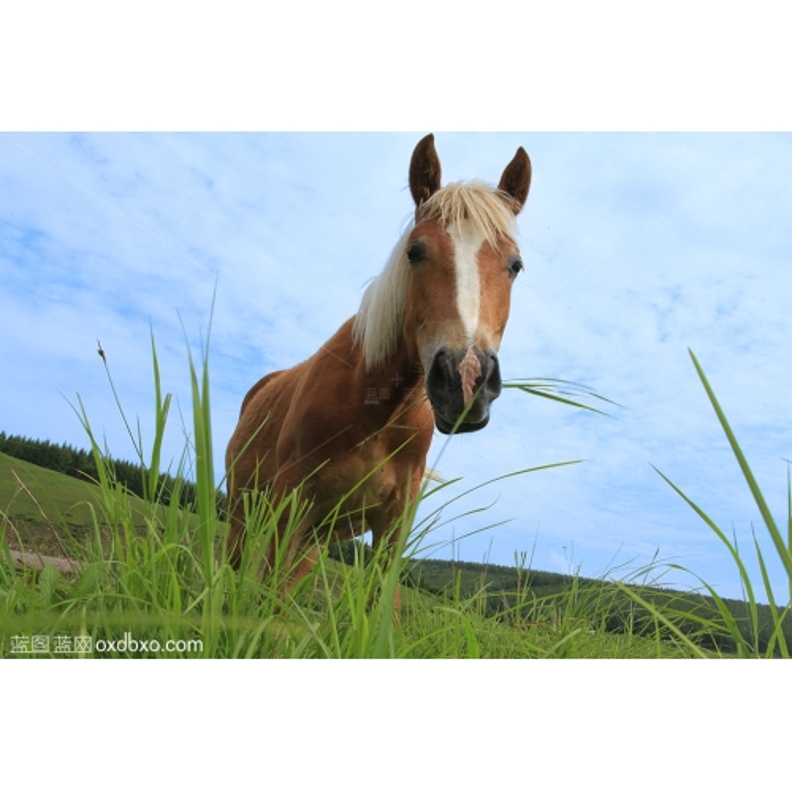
Prompt: What is the distance between the camera and the horse @ (387, 373)?
Response: Somewhere near 2.48 m.

